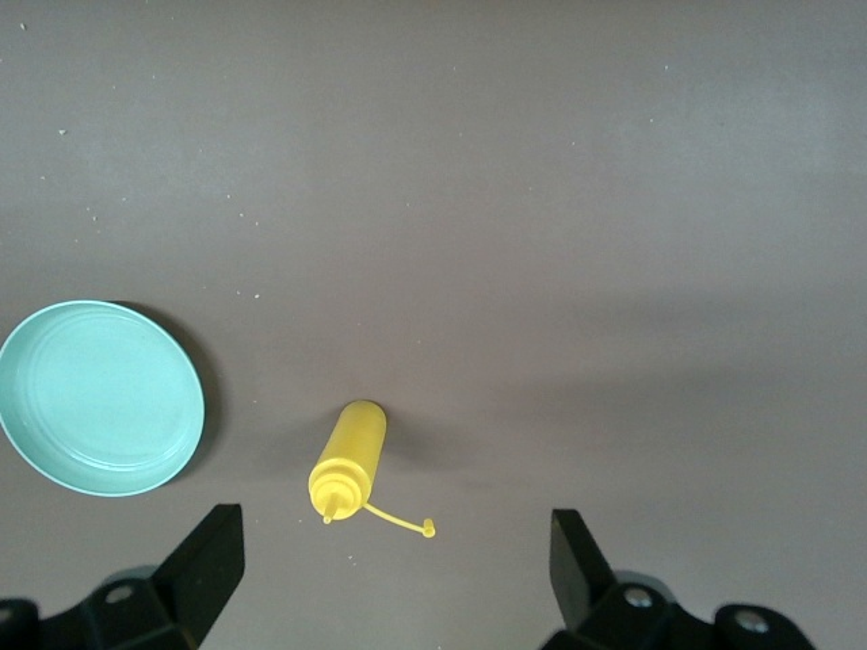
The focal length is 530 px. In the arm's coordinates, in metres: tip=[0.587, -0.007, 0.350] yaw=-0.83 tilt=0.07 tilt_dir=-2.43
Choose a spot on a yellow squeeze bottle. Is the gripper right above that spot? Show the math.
Yellow squeeze bottle: pixel (344, 473)
Spot straight below the gripper: (422, 323)
Error right in the picture ≈ -0.056 m
Error up in the picture ≈ -0.087 m
Picture right, in the arm's axes = (cos(yaw), sin(yaw)) = (cos(-0.83), sin(-0.83)) = (0.675, -0.738)
Picture up, in the arm's axes = (-sin(yaw), cos(yaw)) = (0.738, 0.675)
Move = error right · picture right + error up · picture up = -0.056 · (0.675, -0.738) + (-0.087) · (0.738, 0.675) = (-0.102, -0.017) m
Target = tip + move = (0.587, -0.007) + (-0.102, -0.017) = (0.485, -0.024) m
Length of the move = √((-0.102)² + (-0.017)²) = 0.103 m
Lined up (within 0.02 m)? 0.103 ≥ 0.02, so no
